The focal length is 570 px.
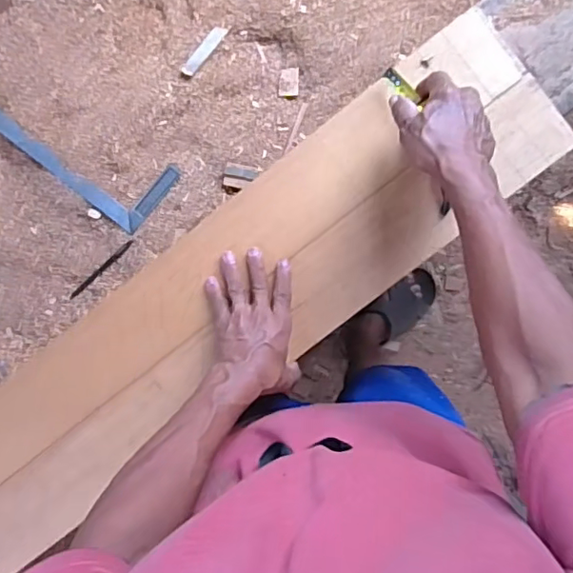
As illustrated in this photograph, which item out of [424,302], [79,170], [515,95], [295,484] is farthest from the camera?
[424,302]

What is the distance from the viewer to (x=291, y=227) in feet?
2.334

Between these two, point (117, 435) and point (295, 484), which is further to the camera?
point (117, 435)

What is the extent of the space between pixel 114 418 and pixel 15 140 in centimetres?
49.7

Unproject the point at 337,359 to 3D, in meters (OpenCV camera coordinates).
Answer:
(0.124, 0.178, 1.403)

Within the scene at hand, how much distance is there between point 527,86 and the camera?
0.688 meters

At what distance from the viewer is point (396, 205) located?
69.6 cm

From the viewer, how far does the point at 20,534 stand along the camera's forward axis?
30.20 inches

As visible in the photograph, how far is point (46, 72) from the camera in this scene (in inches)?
35.98

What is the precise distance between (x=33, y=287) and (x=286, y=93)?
0.550 meters

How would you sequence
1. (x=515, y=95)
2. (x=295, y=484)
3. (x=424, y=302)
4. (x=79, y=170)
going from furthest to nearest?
(x=424, y=302)
(x=79, y=170)
(x=515, y=95)
(x=295, y=484)

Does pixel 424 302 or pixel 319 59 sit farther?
pixel 424 302

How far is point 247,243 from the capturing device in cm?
71.6

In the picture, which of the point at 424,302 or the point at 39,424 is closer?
the point at 39,424

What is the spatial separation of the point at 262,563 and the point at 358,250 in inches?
17.48

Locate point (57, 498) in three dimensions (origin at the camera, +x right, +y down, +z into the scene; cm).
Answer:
(-30.3, 28.0, 76.0)

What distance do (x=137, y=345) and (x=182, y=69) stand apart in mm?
475

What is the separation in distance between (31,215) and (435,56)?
677 mm

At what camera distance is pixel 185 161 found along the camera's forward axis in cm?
96.0

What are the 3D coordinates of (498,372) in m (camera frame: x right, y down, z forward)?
(0.164, 0.067, 0.445)

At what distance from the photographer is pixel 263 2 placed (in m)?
0.977

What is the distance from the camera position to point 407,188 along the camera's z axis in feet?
2.265

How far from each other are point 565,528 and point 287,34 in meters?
0.913
